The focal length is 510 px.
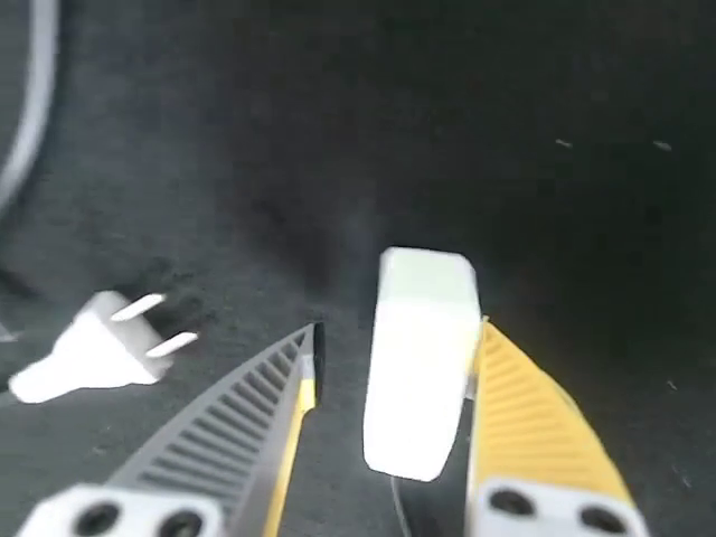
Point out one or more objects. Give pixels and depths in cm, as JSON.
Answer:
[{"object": "white block", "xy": [420, 358], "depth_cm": 10.8}]

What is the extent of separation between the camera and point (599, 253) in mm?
127

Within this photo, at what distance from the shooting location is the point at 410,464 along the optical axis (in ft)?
0.412

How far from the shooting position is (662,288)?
0.430ft

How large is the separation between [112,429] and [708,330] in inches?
6.74

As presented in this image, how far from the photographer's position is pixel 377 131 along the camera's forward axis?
11.4 cm

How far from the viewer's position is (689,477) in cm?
16.0

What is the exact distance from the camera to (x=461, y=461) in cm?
15.8

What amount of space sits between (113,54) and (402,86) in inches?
2.42

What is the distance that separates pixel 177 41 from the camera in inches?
4.19

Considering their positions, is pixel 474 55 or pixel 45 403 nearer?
pixel 474 55

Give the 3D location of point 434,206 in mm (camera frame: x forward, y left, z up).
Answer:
(122, -21, 14)

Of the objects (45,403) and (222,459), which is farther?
(45,403)

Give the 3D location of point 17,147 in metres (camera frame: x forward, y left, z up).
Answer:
(0.116, 0.075, 0.026)

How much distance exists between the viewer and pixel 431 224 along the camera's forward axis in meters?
0.124

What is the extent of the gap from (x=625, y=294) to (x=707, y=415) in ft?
0.174

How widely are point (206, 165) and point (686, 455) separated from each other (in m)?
0.164

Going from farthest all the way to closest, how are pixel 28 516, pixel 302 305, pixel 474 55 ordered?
pixel 28 516, pixel 302 305, pixel 474 55
